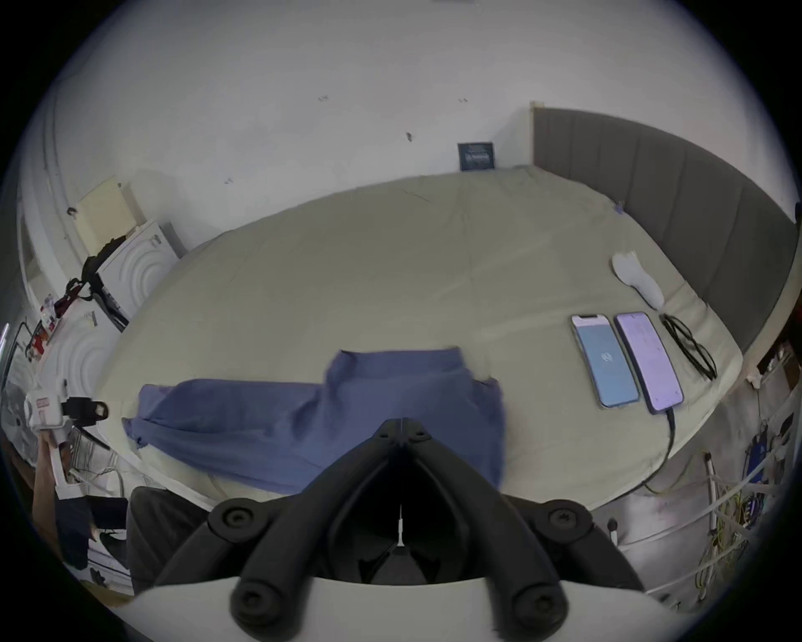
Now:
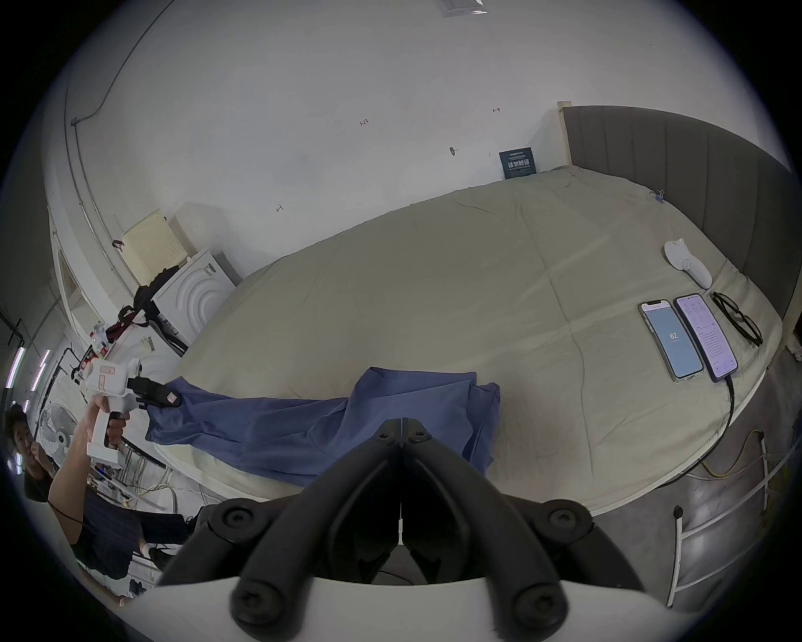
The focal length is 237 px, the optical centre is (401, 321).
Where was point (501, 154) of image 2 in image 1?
[460, 146]
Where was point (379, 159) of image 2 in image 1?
[334, 137]
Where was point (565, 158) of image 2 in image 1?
[527, 157]
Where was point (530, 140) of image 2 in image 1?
[494, 135]
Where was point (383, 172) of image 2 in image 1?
[336, 151]
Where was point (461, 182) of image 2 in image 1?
[414, 170]
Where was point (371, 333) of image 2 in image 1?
[285, 320]
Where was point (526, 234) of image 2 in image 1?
[462, 228]
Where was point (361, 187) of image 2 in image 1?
[312, 164]
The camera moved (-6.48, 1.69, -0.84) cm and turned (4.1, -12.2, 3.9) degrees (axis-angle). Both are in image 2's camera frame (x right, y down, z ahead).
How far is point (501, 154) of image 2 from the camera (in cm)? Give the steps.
Same point in image 1: (460, 146)
Lens distortion: too large to triangulate
Estimated depth ≈ 88.8 cm
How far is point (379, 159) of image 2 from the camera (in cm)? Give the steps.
Same point in image 1: (334, 137)
Lens distortion: too large to triangulate
Estimated depth ≈ 96.0 cm
